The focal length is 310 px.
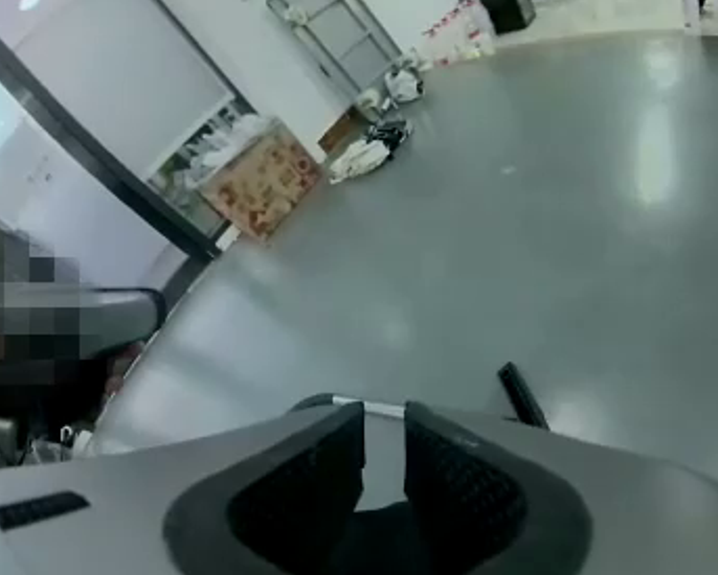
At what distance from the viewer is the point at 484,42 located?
1.861m

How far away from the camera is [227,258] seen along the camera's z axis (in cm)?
209.4

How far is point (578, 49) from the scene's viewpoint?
1277 millimetres

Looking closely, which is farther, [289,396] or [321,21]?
[321,21]

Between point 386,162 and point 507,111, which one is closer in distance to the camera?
point 507,111

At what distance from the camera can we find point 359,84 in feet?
6.448

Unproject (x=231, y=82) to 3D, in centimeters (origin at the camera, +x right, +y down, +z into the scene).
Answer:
(-89.9, -137.4, 181.9)

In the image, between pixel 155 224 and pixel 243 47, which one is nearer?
pixel 243 47

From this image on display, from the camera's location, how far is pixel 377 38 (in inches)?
75.80

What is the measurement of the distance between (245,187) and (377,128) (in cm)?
85.5

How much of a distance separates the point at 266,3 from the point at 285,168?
1.132 m

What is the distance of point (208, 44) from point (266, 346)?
187.2 centimetres

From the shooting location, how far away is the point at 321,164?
2.135 m

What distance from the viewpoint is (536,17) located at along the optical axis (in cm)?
243.3

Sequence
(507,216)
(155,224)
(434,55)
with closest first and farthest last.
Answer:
(507,216) → (155,224) → (434,55)

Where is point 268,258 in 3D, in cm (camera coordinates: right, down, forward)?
(-50.8, -15.9, 174.9)

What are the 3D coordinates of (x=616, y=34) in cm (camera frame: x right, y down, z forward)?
(153.1, -146.3, 116.8)

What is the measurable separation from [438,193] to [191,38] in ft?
6.326

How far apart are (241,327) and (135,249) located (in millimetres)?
1071

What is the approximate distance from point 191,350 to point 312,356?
3.025 ft

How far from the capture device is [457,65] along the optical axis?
1.979 m

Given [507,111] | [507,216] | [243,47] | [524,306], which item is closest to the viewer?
[524,306]

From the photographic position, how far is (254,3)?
1.490 meters
